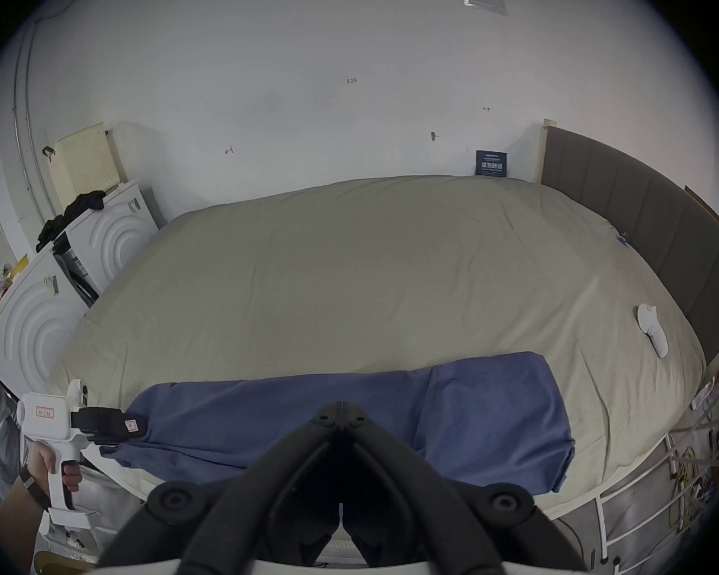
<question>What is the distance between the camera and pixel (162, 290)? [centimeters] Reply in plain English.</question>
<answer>Relative to the camera, pixel (162, 290) sits at a depth of 52.3 cm.</answer>
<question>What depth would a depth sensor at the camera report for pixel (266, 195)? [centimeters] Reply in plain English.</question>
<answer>Seen from the camera, pixel (266, 195) lies at a depth of 111.6 cm.</answer>
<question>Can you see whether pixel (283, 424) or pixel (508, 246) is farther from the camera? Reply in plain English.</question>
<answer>Checking pixel (283, 424) against pixel (508, 246), the farther from the camera turns out to be pixel (508, 246).</answer>
